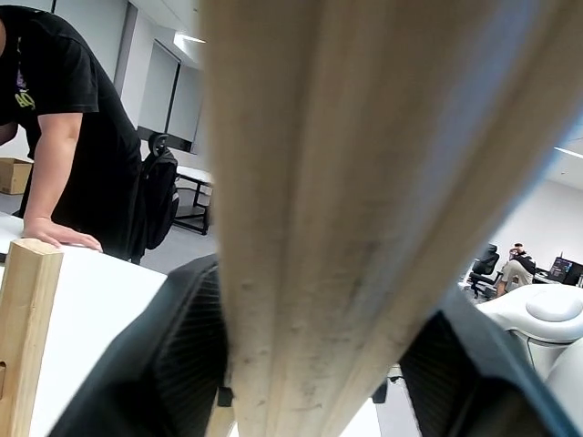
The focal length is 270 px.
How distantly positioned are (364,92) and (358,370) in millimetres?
59

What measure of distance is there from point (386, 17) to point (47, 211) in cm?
92.9

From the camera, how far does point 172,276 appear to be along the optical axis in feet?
0.217

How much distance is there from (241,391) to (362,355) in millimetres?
34

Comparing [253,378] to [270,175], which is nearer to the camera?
[270,175]

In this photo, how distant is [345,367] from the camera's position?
2.51 inches

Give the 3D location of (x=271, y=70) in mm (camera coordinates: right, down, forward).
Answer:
(-4, -23, 38)

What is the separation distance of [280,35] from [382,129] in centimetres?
1.8

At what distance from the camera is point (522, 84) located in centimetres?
3.9

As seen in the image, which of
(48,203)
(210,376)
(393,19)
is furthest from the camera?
(48,203)

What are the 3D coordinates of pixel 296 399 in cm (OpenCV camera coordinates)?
(-0.1, 4.2, 7.2)

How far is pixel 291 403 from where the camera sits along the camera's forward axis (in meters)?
0.074

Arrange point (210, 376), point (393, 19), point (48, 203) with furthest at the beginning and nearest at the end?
point (48, 203) > point (210, 376) > point (393, 19)

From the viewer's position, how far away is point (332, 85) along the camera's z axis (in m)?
0.037

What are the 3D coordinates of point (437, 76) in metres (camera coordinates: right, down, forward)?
(0.018, -0.022, 0.038)

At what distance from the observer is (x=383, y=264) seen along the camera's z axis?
0.152 feet

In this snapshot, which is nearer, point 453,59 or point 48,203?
point 453,59

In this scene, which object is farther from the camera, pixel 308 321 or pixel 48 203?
pixel 48 203

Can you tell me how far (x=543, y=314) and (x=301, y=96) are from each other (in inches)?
11.93

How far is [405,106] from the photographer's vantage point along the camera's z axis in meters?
0.039

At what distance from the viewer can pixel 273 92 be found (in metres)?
0.039

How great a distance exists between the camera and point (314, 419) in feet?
0.260
